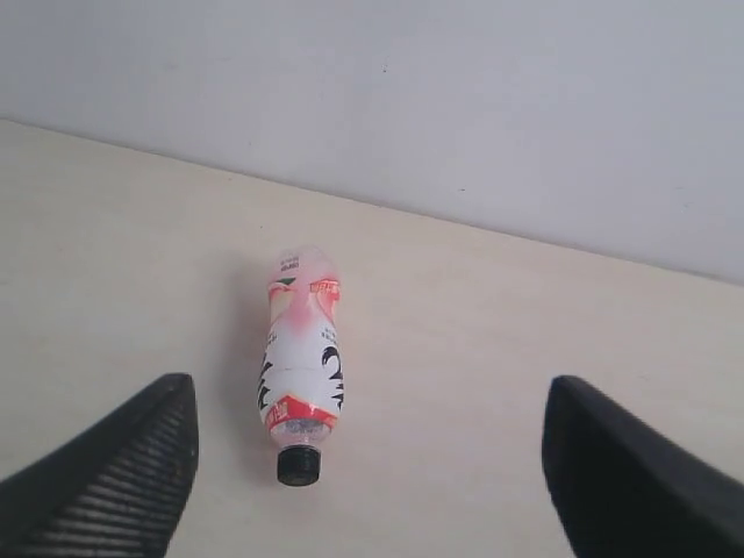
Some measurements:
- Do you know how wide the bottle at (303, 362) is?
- approx. 6.4 centimetres
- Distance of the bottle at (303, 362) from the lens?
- approx. 44.2 centimetres
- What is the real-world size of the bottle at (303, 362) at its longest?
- approx. 20.3 centimetres
